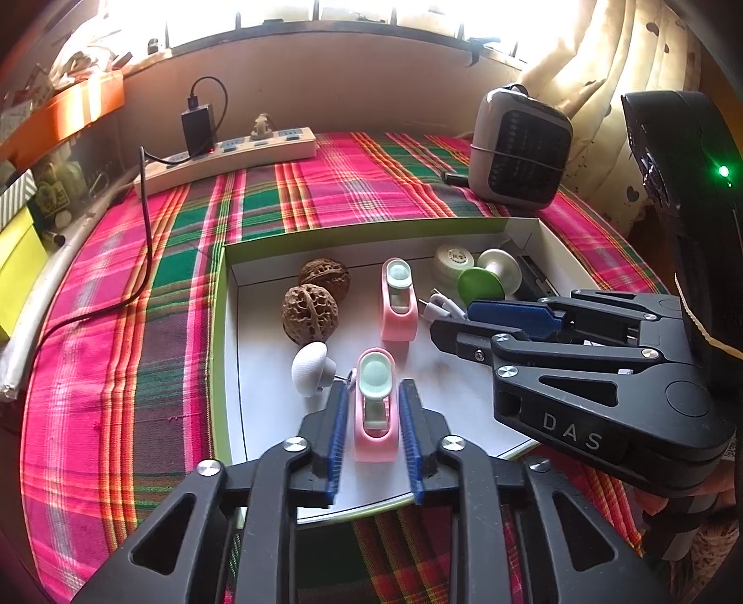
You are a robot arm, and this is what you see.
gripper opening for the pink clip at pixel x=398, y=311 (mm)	18
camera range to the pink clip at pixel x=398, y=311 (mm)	146
